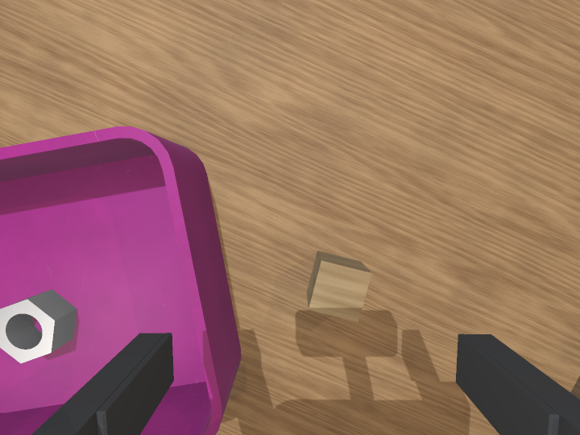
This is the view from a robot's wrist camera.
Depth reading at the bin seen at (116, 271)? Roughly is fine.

approximately 216 mm

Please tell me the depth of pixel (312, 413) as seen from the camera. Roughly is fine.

approximately 225 mm

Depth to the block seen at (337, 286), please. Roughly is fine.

approximately 185 mm

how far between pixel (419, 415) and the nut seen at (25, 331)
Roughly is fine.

approximately 287 mm

